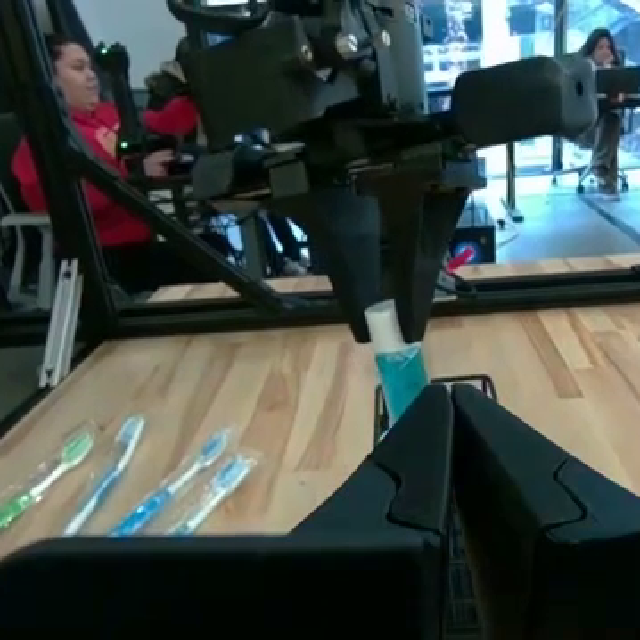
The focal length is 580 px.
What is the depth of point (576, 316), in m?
0.68
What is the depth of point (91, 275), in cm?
68.9
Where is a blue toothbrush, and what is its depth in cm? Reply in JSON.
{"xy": [147, 510], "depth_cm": 42.4}
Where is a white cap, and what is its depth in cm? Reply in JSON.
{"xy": [380, 314], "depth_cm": 25.9}
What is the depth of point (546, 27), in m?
4.14
